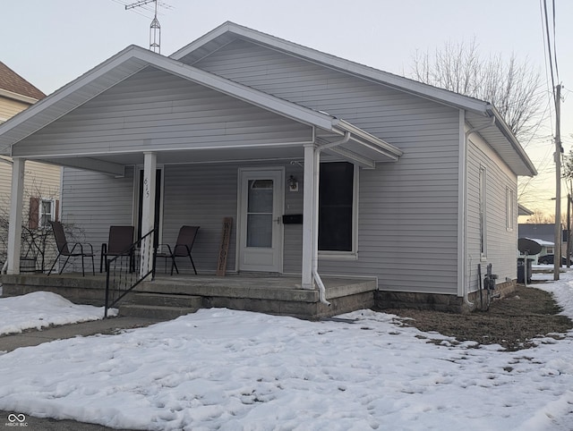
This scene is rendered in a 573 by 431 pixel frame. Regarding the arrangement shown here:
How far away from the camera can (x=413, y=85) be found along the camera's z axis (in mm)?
9477

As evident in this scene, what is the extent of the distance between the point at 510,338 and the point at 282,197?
189 inches

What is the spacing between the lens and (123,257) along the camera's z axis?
1176 centimetres

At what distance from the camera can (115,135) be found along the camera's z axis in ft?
30.5

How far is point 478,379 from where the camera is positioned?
16.3 ft

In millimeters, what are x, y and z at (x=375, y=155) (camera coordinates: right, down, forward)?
(1368, -928, 9312)

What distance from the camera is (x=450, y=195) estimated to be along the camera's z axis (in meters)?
9.45

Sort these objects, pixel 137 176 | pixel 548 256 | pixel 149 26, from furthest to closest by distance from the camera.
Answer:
pixel 548 256, pixel 149 26, pixel 137 176

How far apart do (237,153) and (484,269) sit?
5102 mm

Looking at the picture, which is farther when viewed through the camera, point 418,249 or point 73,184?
point 73,184

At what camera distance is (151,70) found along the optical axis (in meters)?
9.06

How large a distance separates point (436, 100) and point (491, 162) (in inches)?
130

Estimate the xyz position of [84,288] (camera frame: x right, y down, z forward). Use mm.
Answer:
(-3150, 1138, 9461)

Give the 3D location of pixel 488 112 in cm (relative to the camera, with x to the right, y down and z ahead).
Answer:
(302, -155, 906)

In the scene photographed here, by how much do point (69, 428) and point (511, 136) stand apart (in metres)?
9.63

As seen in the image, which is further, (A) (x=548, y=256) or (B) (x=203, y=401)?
(A) (x=548, y=256)

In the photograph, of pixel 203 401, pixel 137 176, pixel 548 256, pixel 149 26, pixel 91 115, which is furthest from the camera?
pixel 548 256

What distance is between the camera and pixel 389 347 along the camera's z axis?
20.5ft

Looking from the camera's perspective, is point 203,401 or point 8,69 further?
point 8,69

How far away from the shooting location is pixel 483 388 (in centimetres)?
470

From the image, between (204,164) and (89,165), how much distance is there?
217cm

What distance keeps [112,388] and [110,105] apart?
5779 mm

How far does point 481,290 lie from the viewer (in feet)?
35.1
